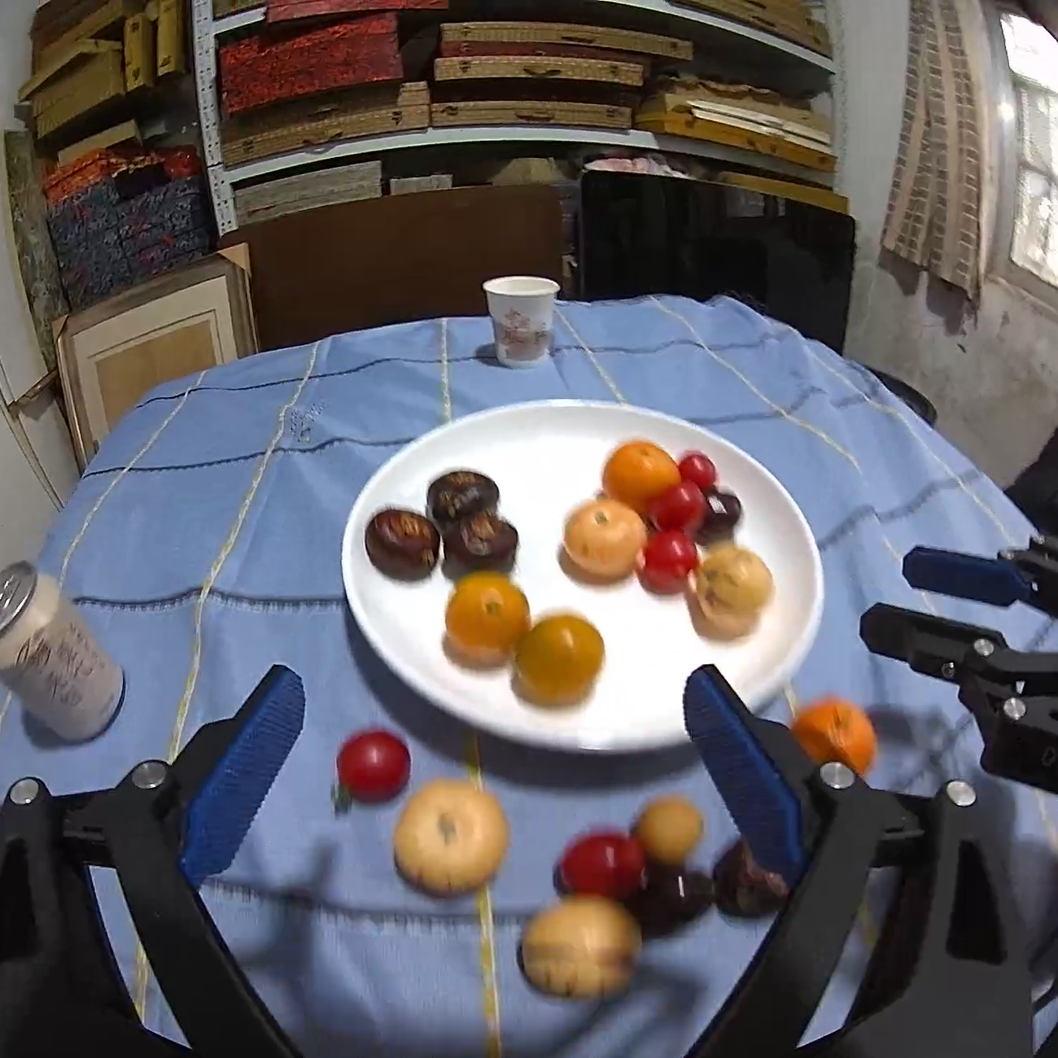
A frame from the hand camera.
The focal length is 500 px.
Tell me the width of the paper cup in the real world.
2 in
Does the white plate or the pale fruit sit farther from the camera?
The white plate
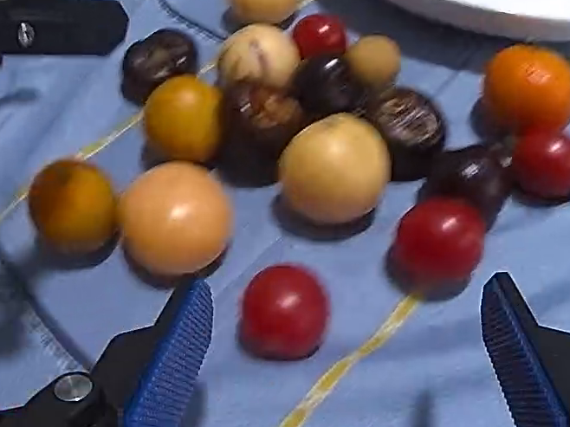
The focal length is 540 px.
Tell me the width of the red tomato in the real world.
1 in
